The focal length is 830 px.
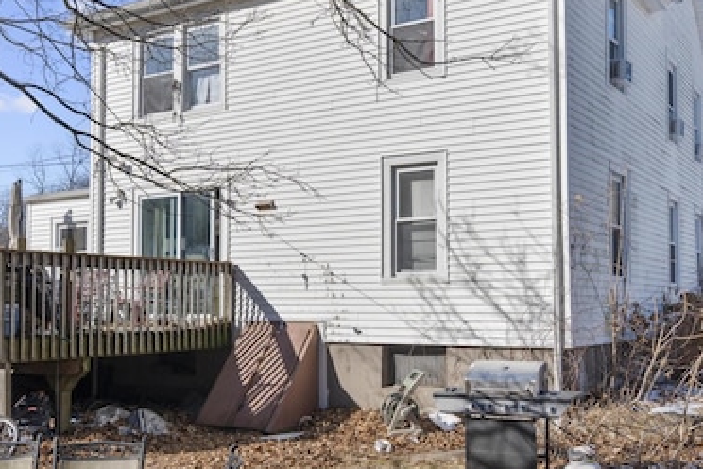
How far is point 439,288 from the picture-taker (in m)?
10.7

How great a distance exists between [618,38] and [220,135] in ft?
19.9

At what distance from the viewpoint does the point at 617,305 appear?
10276 mm

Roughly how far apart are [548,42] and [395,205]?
2867 mm

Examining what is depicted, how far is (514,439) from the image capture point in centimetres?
723

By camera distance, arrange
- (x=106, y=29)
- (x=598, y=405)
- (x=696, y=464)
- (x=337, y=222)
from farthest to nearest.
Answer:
1. (x=337, y=222)
2. (x=598, y=405)
3. (x=696, y=464)
4. (x=106, y=29)

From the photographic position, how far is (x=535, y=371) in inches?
298

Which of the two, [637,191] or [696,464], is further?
[637,191]

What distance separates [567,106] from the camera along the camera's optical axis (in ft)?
32.9

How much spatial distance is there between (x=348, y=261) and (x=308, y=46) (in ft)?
10.3

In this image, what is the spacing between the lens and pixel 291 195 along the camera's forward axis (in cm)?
1189

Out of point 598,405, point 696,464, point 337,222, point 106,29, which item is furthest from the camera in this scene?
point 337,222

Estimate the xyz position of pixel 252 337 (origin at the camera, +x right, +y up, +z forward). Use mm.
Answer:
(-1428, -1475, 11972)

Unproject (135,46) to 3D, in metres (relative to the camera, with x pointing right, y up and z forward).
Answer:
(-3.27, 2.84, 12.37)

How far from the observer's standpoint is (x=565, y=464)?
26.6 ft

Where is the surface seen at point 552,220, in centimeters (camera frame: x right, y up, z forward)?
(239, 17, 993)

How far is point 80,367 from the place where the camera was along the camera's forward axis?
1032cm

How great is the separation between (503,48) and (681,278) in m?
7.04

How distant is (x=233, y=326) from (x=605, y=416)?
5618mm

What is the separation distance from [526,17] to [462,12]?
88 centimetres

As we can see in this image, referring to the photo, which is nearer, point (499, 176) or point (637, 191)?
point (499, 176)

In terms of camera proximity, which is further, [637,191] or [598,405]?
[637,191]

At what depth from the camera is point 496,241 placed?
10.4 metres
